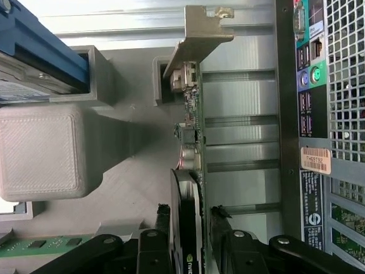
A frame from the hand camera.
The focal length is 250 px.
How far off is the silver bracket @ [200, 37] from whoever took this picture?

Roughly 0.093 m.

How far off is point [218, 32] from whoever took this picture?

Roughly 0.093 m.

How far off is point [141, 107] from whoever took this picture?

Roughly 0.212 m.

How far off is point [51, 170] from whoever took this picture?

Roughly 0.071 m.

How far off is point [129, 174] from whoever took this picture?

Roughly 0.214 m.

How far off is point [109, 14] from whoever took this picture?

Roughly 0.214 m.

